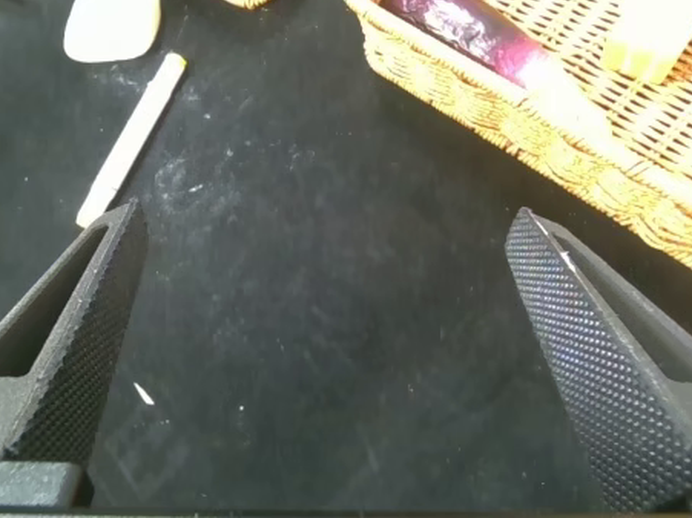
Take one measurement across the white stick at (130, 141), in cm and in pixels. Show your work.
Actual span ~ 15.6 cm
Opposite edges: (83, 227), (178, 56)
Apparent span = sqrt((178 - 83)**2 + (227 - 56)**2) = 196 px
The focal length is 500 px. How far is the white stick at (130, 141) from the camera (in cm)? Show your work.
Distance = focal length * actual span / apparent span = 500 * 15.6 / 196 = 39.8 cm
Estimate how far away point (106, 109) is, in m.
0.420
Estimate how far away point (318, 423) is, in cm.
29.6
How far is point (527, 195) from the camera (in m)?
0.284
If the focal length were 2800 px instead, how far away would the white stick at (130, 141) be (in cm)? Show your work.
Distance = focal length * actual span / apparent span = 2800 * 15.6 / 196 = 222.9 cm
